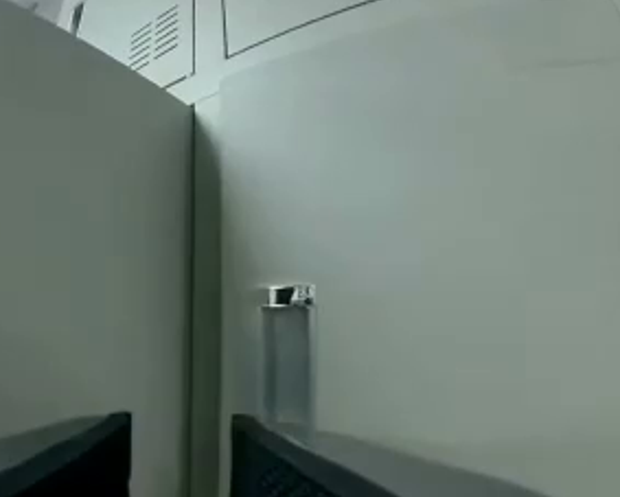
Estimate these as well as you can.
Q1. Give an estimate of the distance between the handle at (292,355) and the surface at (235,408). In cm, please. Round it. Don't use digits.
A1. five centimetres

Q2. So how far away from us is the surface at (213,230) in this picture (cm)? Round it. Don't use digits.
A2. twenty-one centimetres

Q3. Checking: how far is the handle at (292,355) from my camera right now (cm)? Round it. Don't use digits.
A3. eighteen centimetres

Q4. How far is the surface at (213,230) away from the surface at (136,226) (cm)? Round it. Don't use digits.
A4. five centimetres

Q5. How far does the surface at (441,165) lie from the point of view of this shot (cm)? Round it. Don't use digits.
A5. eighteen centimetres

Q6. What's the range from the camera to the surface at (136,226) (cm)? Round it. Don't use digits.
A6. eighteen centimetres

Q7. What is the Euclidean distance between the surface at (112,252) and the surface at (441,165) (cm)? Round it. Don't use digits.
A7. eighteen centimetres

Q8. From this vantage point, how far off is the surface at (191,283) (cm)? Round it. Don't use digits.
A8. twenty-two centimetres

